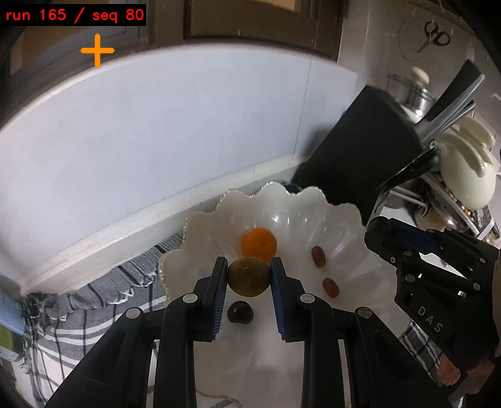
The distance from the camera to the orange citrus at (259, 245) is 23.0 centimetres.
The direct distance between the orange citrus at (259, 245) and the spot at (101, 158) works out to 20.9 centimetres.
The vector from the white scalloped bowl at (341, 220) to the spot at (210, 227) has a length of 18.1 centimetres.
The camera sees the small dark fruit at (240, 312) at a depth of 18.6 centimetres.
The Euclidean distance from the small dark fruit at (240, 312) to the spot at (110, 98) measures 25.5 centimetres.
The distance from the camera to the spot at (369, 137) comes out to 19.4 centimetres.
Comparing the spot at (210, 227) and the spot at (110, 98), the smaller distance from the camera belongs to the spot at (110, 98).
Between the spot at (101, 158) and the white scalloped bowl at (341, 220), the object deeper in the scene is the white scalloped bowl at (341, 220).
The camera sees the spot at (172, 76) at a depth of 14.7 centimetres.
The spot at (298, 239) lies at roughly 26.9 centimetres from the camera.
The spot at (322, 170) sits 28.6 centimetres from the camera.
